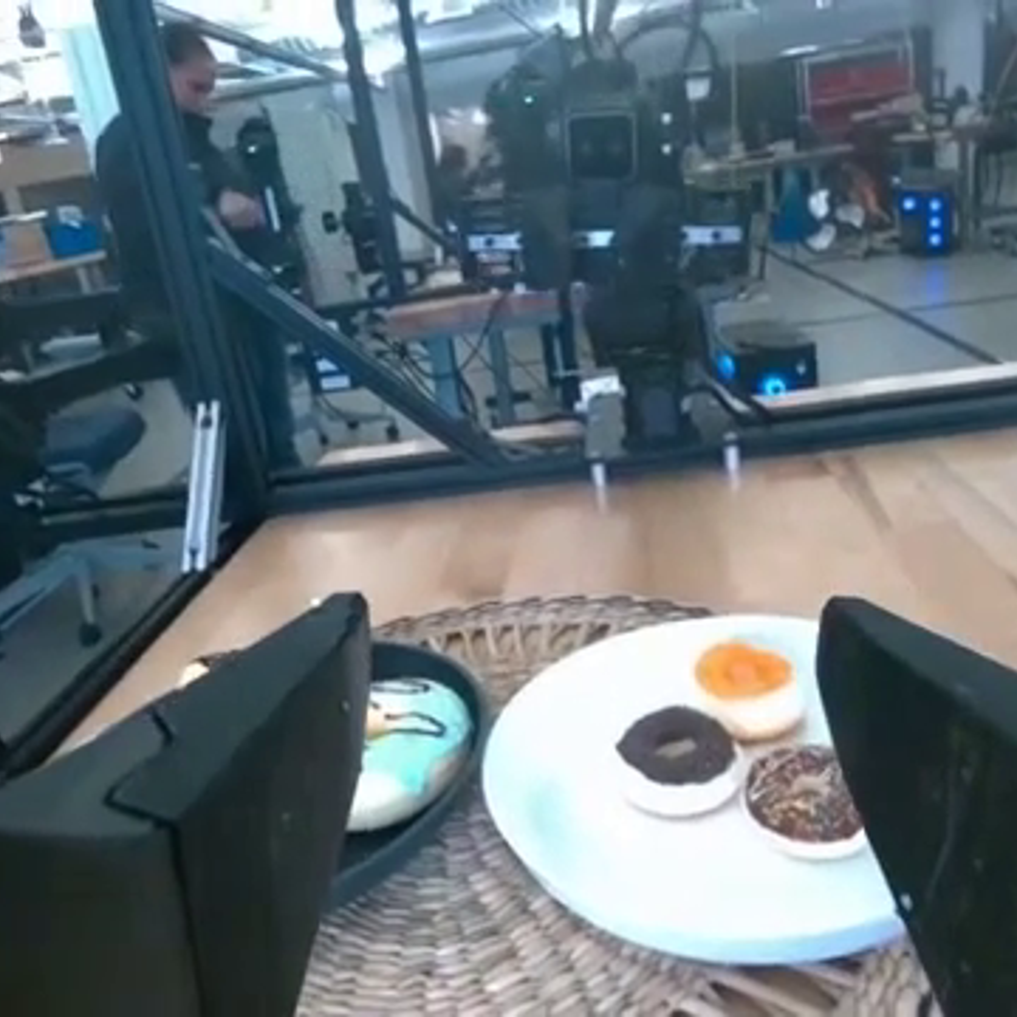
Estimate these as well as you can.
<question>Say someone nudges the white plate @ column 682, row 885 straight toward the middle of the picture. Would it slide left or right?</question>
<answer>left</answer>
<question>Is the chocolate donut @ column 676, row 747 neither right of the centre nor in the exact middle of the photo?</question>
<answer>no</answer>
